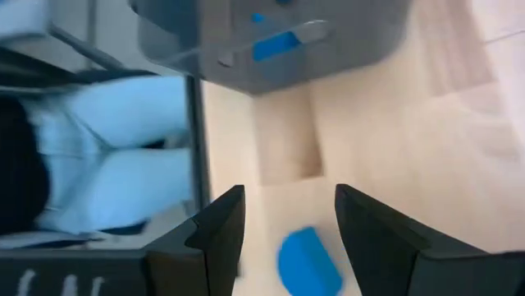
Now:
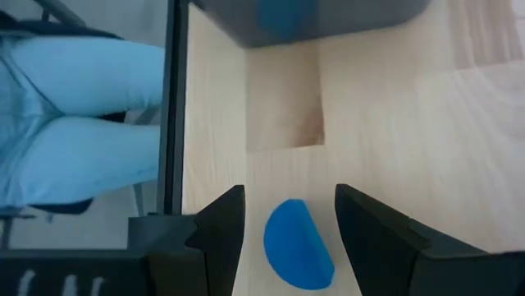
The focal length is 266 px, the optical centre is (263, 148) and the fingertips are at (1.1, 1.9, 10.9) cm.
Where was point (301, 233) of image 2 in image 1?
[309, 256]
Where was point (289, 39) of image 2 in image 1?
[286, 84]
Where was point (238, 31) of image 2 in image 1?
[242, 88]
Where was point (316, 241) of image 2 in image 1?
[323, 262]
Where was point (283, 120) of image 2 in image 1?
[288, 156]
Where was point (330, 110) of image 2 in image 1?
[328, 144]
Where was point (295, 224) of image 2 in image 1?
[306, 248]
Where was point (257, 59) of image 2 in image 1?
[263, 104]
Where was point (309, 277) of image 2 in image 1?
[319, 294]
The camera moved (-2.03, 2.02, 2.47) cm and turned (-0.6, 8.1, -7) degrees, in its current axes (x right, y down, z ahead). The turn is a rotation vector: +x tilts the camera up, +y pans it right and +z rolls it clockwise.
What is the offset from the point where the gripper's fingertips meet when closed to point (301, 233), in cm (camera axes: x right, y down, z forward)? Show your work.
Match in image 1: (309, 256)
Lens distortion: small
Corrected for the turn = (309, 256) rotated by (0.6, -8.1, 7) degrees = (258, 254)
Disparity in x = 258 - 301 = -43 px
Pixels from centre = 258 - 263 = -5 px
Depth = (focal length · move right - pixels from centre · move ahead) / disparity = (266 · (-2.03) - (-5) · 2.47) / (-43) = (-539.98 - (-12.35)) / (-43) = -527.63 / (-43) = 12.3 cm
Right of the camera = (x - centre x) · depth / focal length = (301 - 263) · 12.3 / 266 = 1.8 cm
Down from the camera = (y - centre y) · depth / focal length = (233 - 148) · 12.3 / 266 = 3.9 cm
From the fingertips = (right, down, depth) - fingertips = (1.8, 3.9, 12.3) - (1.1, 1.9, 10.9) = (0.7, 2.0, 1.4) cm
Between the fingers? no
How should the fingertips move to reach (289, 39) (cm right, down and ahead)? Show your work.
Match in image 1: (286, 84)
Lens distortion: small
Corrected for the turn = (286, 84) rotated by (0.6, -8.1, 7) degrees = (256, 82)
Disparity in y = 82 - 39 = 43 px
Pixels from centre = 82 - 148 = -66 px
Depth = (focal length · move down - pixels from centre · move ahead) / disparity = (266 · 2.02 - (-66) · 2.47) / 43 = (537.32 - (-163.02)) / 43 = 700.34 / 43 = 16.3 cm
Right of the camera = (x - centre x) · depth / focal length = (289 - 263) · 16.3 / 266 = 1.6 cm
Down from the camera = (y - centre y) · depth / focal length = (39 - 148) · 16.3 / 266 = -6.7 cm
From the fingertips = (right, down, depth) - fingertips = (1.6, -6.7, 16.3) - (1.1, 1.9, 10.9) = (0.5, -8.6, 5.4) cm
Between the fingers? no
